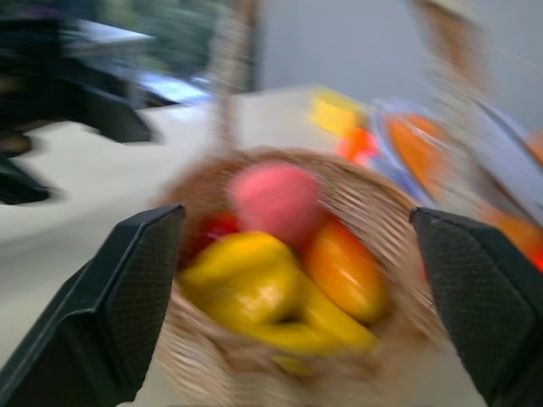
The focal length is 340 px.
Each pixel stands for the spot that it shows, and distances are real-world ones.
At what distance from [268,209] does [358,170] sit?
74mm

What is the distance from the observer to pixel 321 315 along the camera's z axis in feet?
0.70

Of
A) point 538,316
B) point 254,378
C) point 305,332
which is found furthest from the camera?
point 305,332

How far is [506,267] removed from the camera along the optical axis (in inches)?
2.52

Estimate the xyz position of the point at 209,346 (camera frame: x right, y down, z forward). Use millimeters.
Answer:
(-24, 60, 140)

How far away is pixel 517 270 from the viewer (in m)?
0.06

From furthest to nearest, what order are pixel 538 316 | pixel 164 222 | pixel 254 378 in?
pixel 254 378, pixel 164 222, pixel 538 316

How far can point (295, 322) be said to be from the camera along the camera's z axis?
21.0cm

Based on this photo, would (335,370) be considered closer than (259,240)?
Yes

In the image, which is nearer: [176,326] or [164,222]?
[164,222]

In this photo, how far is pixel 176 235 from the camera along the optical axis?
9.3 centimetres

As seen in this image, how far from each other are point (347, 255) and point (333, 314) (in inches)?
1.85

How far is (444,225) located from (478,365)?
3.2 centimetres

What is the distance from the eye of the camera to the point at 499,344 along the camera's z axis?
0.06 m

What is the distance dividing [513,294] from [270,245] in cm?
17.0

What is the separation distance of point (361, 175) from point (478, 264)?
18.6 centimetres

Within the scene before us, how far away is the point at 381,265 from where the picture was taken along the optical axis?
245 millimetres

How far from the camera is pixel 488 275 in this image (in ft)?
0.22

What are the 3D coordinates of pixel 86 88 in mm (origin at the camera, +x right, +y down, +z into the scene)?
(-97, -62, 179)

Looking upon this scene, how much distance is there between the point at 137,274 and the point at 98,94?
149mm

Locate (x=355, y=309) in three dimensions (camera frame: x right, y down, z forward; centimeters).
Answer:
(5.8, 7.1, 22.1)

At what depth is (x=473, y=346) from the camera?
7.2cm
